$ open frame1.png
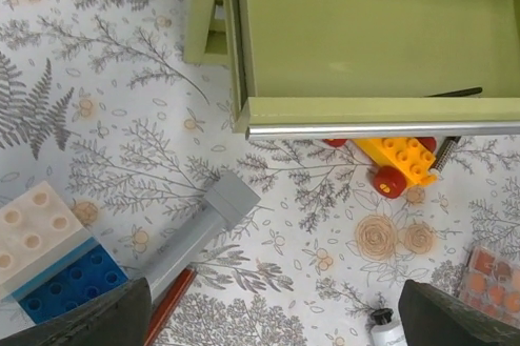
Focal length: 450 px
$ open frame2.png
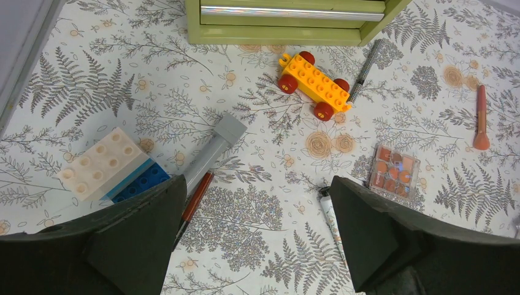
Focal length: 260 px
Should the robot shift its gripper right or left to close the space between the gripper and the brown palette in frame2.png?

right

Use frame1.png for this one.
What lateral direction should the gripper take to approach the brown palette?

right

